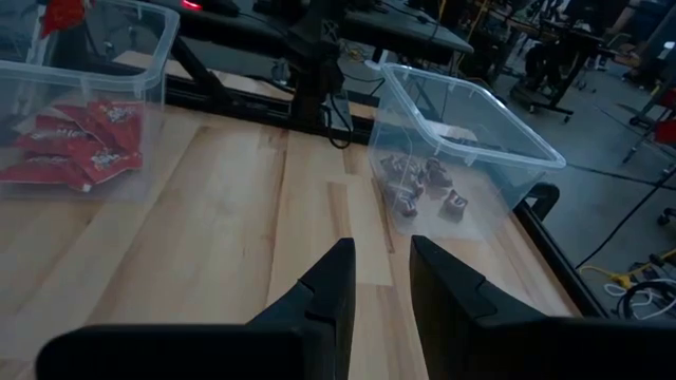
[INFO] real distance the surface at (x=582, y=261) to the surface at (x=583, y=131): 283.5 cm
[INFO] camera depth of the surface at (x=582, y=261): 200.8 cm
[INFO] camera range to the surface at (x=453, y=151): 35.2 cm
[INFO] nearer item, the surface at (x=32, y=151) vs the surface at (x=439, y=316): The surface at (x=439, y=316)
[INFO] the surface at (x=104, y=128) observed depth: 32.4 cm
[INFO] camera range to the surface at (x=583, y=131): 412.0 cm
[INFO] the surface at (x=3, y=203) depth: 33.3 cm
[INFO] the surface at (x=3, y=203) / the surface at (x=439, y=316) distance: 43.7 cm
